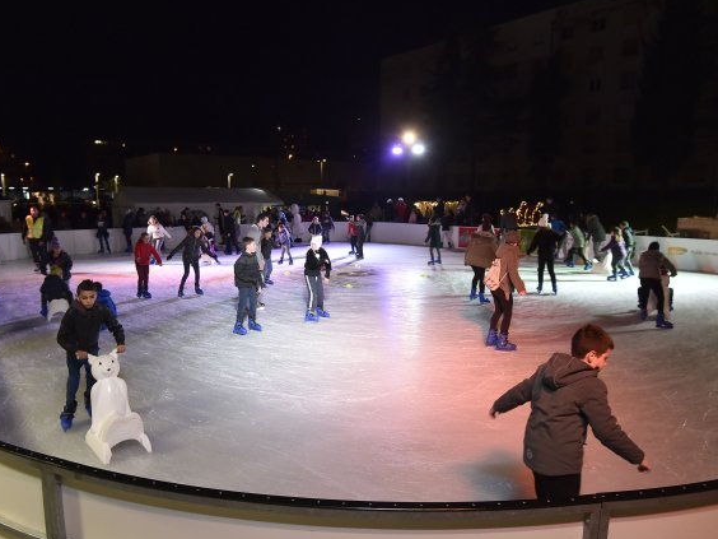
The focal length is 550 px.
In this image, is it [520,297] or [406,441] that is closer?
[406,441]

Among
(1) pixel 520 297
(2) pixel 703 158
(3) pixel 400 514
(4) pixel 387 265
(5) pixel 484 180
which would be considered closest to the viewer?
(3) pixel 400 514

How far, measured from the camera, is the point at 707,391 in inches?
230

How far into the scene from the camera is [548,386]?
108 inches

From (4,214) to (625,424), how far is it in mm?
21745

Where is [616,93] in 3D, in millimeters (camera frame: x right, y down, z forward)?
(14323, -9759, 30864)

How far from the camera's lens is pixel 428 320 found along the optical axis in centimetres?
905

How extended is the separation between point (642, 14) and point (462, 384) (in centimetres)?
3102

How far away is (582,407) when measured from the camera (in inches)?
104

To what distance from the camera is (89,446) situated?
4.38 metres

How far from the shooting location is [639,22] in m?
29.6

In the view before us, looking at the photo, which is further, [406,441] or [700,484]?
[406,441]

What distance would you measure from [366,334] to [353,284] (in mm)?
4514

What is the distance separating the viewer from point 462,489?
3.77 meters

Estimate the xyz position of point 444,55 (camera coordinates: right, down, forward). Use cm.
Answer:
(593, -1476, 3818)

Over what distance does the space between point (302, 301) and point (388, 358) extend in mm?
3970

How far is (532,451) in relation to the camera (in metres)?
2.83

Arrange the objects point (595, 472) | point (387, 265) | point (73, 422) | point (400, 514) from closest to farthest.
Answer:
point (400, 514) → point (595, 472) → point (73, 422) → point (387, 265)

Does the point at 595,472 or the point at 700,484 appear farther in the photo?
the point at 595,472

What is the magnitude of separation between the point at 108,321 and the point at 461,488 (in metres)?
3.03

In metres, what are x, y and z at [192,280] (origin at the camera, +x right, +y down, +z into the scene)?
(-4.01, 0.28, 13.27)

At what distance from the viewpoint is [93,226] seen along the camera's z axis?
845 inches

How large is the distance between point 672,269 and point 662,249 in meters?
8.77
